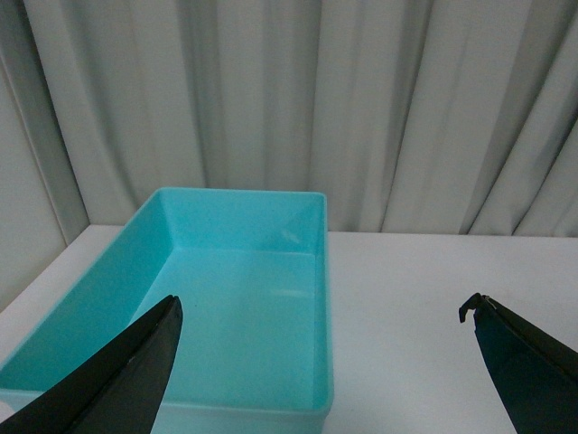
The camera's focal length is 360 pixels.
Question: What is the two-direction offset between the gripper axis and the teal bin @ x=99, y=298?
(1) 8.0 in left, 7.2 in up
(2) 8.0 in left, 7.2 in down
(3) 8.0 in right, 7.2 in up
(4) 8.0 in right, 7.2 in down
Answer: (2)

Question: How far is it, along the gripper's heading, from the fingertips to the teal bin @ x=99, y=298?
(1) 17.5 in
(2) 8.0 in
Answer: (2)

